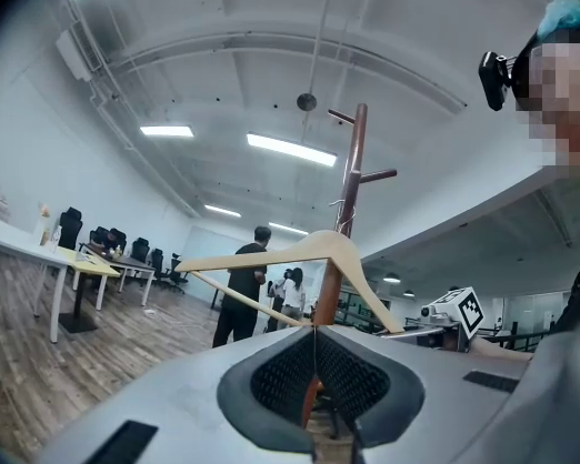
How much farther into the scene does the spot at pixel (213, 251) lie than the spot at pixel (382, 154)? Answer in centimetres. 289
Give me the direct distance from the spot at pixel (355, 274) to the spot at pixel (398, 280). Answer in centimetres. 515
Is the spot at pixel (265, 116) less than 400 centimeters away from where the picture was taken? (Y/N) Y
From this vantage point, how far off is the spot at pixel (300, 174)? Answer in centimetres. 363
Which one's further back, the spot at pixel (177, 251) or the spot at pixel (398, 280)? spot at pixel (177, 251)
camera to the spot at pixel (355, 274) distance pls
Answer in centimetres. 23
